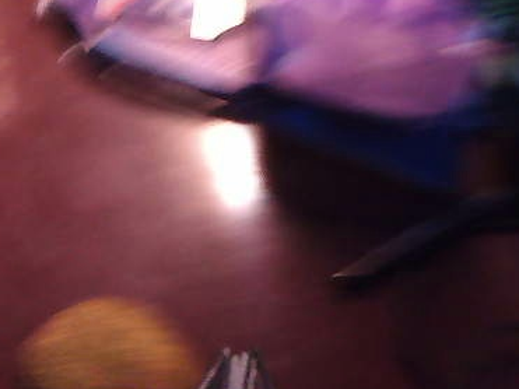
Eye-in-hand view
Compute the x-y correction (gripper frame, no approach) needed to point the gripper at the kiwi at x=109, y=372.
left 2 inches, then down 4 inches
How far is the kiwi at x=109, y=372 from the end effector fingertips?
~5 inches
